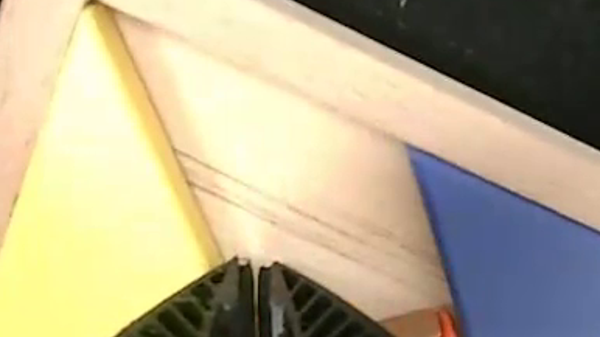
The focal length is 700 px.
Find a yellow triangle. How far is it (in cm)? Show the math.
Location: (106, 238)
Edges: (11, 221), (189, 281)
Size in pixels = sqrt((189 - 11)^2 + (281 - 221)^2) = 188 px
Actual size ≈ 3.1 cm
Distance from the camera = focal length * actual size / size in pixels = 700 * 3.1 / 188 = 11.5 cm
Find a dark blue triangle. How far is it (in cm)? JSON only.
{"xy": [544, 286], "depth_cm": 12.2}
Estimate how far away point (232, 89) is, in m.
0.110
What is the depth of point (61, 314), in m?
0.127
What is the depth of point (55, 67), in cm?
10.5
